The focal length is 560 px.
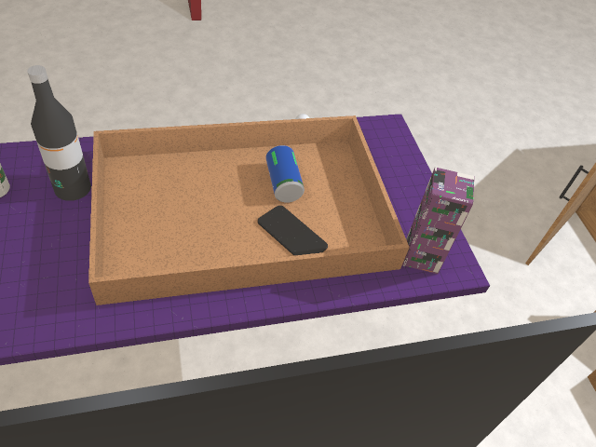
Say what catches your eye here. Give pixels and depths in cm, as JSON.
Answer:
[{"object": "phone", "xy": [291, 232], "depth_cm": 117.5}, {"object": "bottle", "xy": [58, 141], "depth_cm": 106.2}, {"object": "can", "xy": [284, 174], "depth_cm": 120.3}]

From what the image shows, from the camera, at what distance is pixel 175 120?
8.182 ft

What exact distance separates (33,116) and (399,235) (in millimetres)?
733

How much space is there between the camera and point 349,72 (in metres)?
2.86

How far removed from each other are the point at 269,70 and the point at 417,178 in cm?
166.7

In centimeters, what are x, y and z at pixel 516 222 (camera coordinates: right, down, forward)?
(89.7, -0.6, 229.6)

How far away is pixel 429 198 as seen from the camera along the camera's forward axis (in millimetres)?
1004

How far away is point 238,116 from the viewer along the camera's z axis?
8.371ft

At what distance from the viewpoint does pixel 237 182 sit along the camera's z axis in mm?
1264

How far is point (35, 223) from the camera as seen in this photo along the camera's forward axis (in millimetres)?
1141

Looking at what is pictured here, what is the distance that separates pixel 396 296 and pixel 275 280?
0.796 feet

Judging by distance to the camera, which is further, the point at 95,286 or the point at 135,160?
the point at 135,160

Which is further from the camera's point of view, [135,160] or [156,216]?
[135,160]

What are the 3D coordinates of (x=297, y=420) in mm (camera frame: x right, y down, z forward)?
(-1, 317, 900)

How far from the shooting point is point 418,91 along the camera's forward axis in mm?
2806

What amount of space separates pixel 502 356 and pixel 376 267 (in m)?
0.32

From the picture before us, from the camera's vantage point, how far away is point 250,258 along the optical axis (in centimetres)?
113.2
